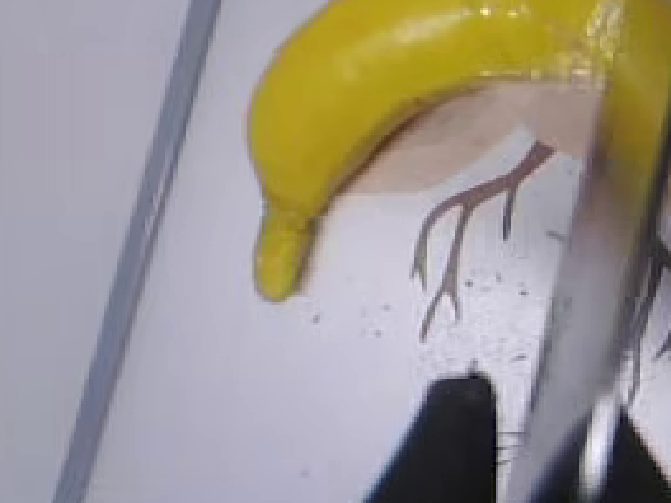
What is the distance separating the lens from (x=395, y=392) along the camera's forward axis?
1.044 feet

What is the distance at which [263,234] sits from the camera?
312 millimetres

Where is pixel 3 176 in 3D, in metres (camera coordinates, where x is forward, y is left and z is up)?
(0.350, 0.088, 0.021)

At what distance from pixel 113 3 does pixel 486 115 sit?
106 millimetres

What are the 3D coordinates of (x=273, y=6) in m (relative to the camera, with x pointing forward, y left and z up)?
(0.323, 0.016, 0.063)

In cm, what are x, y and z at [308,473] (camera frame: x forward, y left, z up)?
(32.6, 0.6, -5.6)

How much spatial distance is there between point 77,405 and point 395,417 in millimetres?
87

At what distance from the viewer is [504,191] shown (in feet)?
1.003

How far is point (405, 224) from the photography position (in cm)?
31.4

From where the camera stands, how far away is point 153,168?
1.095 ft

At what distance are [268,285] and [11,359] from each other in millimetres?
82

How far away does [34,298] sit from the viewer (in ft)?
1.148

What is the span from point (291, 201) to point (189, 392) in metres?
0.062

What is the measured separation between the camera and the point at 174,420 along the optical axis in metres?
0.336

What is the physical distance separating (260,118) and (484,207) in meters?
0.059

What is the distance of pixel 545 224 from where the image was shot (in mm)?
303

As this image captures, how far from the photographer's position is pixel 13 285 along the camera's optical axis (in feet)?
1.154

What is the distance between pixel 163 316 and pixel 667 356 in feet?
0.425
